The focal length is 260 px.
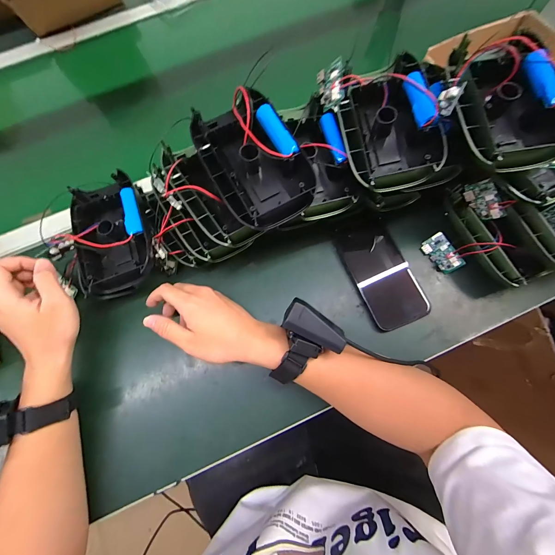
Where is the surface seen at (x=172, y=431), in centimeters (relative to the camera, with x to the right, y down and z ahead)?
(-13.4, 19.7, 33.6)

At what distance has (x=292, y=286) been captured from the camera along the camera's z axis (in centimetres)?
38.2

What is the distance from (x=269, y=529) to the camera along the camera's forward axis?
276 mm

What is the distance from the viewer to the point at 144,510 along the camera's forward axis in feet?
3.13

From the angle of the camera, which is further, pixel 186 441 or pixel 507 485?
pixel 186 441

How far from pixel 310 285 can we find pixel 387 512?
0.27 meters

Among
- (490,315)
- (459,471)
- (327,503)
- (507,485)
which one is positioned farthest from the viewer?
(490,315)

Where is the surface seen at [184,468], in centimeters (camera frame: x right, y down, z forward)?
(-11.4, 23.6, 32.5)

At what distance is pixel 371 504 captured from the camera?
308mm

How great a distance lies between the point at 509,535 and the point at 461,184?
361mm

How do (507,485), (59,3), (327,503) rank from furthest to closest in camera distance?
(59,3) > (327,503) > (507,485)

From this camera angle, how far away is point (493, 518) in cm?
20.1

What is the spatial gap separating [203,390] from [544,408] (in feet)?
2.20

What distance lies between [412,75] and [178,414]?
19.47 inches

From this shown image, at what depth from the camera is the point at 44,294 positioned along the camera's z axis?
0.964 ft

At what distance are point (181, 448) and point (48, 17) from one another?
86.4 cm

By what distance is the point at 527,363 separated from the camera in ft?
1.81

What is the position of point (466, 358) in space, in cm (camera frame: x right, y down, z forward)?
(50.9, 21.8, 71.0)

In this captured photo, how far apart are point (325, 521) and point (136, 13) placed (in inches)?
38.10

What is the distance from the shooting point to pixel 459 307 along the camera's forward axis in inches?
14.39

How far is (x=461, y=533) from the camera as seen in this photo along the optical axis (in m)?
0.22

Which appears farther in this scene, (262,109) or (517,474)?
(262,109)

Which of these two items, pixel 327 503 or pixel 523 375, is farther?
pixel 523 375
